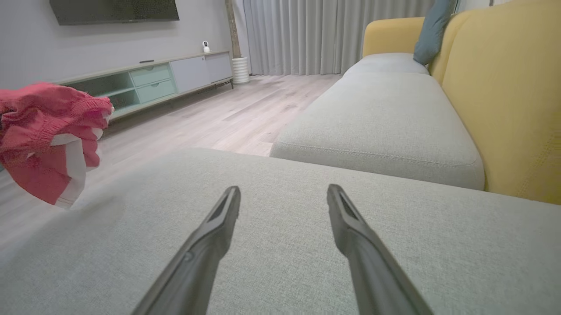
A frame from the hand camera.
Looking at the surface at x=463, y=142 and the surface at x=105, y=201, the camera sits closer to the surface at x=105, y=201.
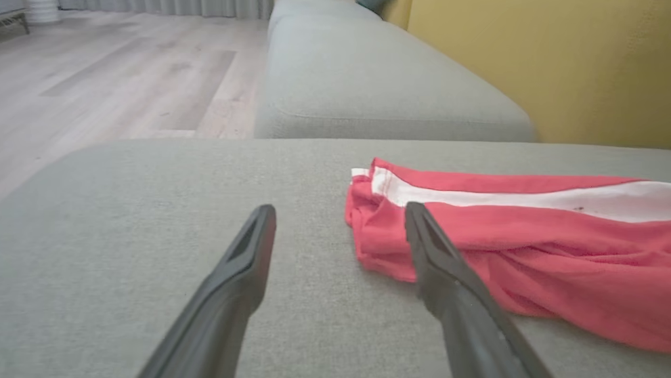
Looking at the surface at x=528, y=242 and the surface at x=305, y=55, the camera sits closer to the surface at x=528, y=242.
